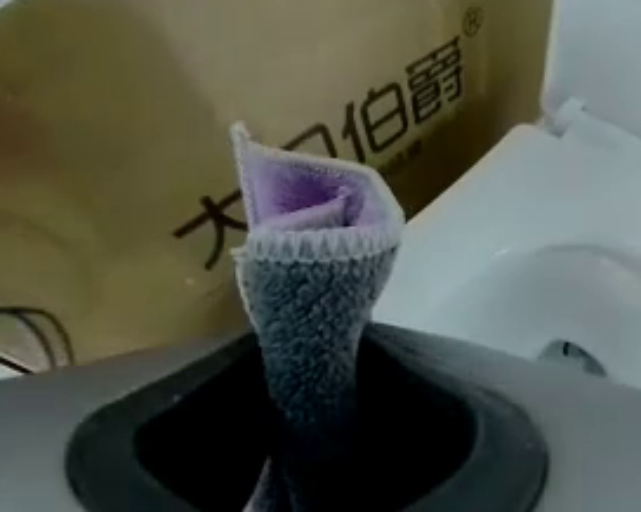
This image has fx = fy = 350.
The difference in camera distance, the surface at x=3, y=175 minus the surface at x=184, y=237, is -11 cm.
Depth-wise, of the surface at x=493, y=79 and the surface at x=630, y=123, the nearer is the surface at x=630, y=123.
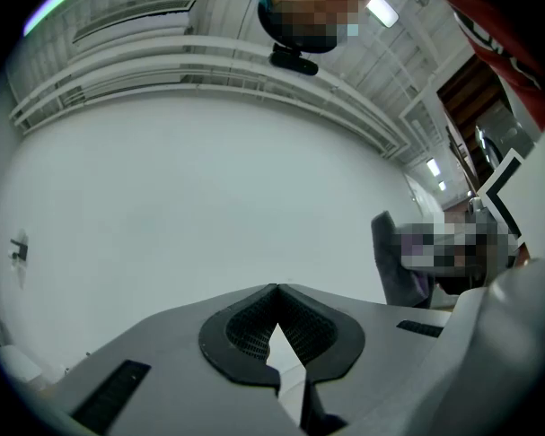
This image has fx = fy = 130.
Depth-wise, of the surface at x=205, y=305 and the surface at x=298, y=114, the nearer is the surface at x=205, y=305.
